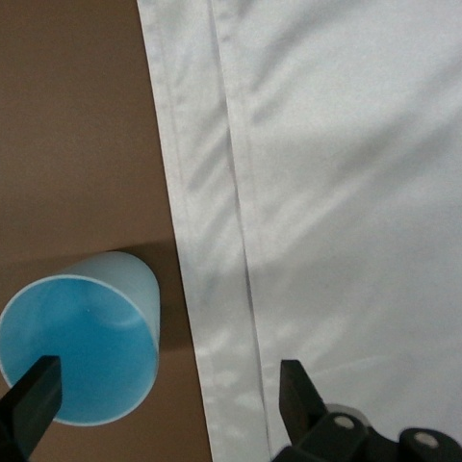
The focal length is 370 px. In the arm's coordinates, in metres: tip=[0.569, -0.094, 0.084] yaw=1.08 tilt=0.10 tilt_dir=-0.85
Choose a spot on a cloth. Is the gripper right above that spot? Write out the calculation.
Cloth: pixel (345, 192)
Going straight down, the gripper lands at: (183, 304)
Offset right in the picture ≈ 0.102 m
Offset up in the picture ≈ 0.073 m
Picture right, in the arm's axes = (cos(yaw), sin(yaw)) = (cos(1.08), sin(1.08)) = (0.471, 0.882)
Picture up, in the arm's axes = (-sin(yaw), cos(yaw)) = (-0.882, 0.471)
Move = offset right × picture right + offset up × picture up = 0.102 × (0.471, 0.882) + 0.073 × (-0.882, 0.471) = (-0.016, 0.124) m
Target = tip + move = (0.569, -0.094) + (-0.016, 0.124) = (0.553, 0.030) m
Length of the move = √((-0.016)² + 0.124²) = 0.125 m
Lined up (within 0.02 m)? 0.125 ≥ 0.02, so no
